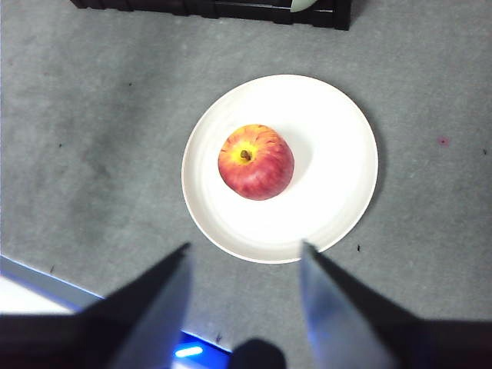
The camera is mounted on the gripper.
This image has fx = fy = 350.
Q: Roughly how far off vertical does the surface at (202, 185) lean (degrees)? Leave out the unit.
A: 63
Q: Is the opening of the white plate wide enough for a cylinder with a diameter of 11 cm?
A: Yes.
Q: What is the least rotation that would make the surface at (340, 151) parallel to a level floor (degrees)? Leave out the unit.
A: 24
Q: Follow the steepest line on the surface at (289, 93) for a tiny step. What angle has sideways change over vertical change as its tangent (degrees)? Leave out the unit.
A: 55
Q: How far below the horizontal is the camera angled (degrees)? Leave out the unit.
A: 68
